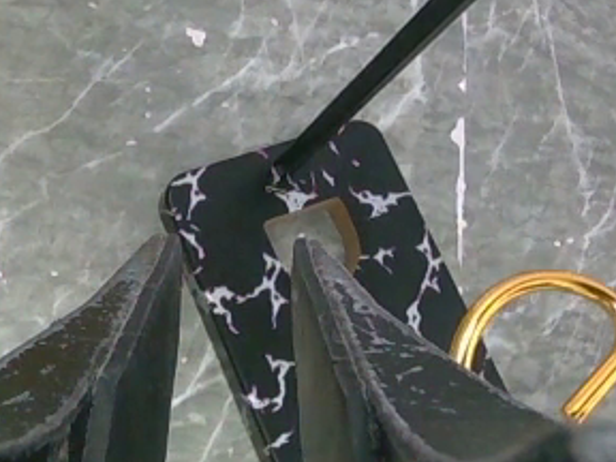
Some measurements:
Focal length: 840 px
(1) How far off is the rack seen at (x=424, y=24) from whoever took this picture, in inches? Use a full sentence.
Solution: The rack seen at (x=424, y=24) sits 12.6 in from the camera.
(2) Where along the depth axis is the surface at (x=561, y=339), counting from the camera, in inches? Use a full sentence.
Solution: The surface at (x=561, y=339) sits 20.4 in from the camera.
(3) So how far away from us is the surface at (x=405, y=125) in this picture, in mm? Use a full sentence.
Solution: The surface at (x=405, y=125) has a depth from the camera of 524 mm.
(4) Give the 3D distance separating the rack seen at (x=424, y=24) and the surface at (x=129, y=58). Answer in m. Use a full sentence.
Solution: The distance separating the rack seen at (x=424, y=24) and the surface at (x=129, y=58) is roughly 0.207 m.
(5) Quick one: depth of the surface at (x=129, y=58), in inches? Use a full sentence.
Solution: The depth of the surface at (x=129, y=58) is 18.3 in.
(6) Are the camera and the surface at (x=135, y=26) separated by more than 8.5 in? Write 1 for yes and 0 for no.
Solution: 1
